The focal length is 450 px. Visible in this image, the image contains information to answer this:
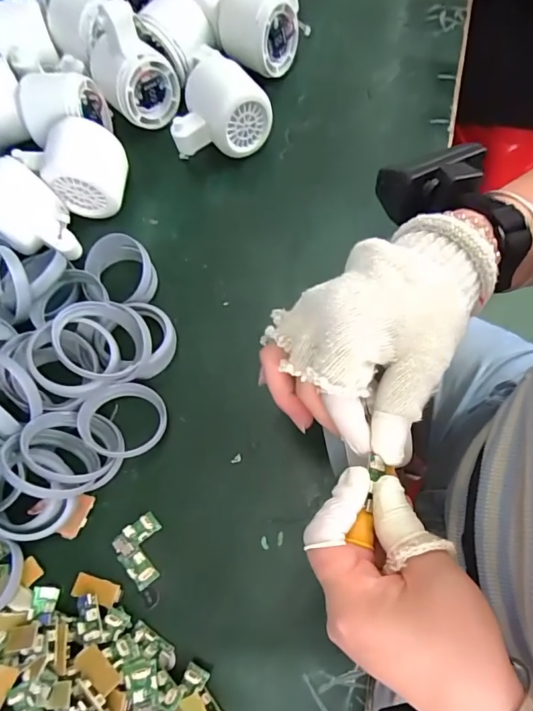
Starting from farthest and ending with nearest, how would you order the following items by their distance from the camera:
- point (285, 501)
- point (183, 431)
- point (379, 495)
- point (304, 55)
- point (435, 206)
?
point (304, 55)
point (183, 431)
point (285, 501)
point (435, 206)
point (379, 495)

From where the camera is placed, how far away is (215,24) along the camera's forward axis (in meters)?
0.48

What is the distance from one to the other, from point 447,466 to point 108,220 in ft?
1.27

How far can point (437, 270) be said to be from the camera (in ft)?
0.75

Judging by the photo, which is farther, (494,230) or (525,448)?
(525,448)

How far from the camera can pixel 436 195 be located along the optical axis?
27.8 cm

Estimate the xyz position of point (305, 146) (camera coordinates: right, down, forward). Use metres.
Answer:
(0.046, -0.186, 0.462)

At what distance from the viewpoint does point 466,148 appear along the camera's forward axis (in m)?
0.29

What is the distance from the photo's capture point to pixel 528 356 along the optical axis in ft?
1.54

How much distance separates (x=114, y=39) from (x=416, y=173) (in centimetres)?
30.0

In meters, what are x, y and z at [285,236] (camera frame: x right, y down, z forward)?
(0.025, -0.101, 0.443)

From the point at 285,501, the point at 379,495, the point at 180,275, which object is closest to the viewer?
the point at 379,495

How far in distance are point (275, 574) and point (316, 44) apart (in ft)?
1.65

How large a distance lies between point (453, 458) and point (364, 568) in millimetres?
262

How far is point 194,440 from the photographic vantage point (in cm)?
35.3

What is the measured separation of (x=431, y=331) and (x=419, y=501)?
0.849ft

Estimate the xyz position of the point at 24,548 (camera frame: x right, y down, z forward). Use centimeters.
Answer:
(-16.2, 14.0, 32.5)

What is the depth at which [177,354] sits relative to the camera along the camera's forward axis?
39.0cm

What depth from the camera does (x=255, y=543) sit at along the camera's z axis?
1.008 feet

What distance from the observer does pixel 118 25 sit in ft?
1.44

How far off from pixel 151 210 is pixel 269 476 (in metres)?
0.27

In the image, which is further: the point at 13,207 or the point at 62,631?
the point at 13,207

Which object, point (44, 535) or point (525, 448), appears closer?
point (525, 448)
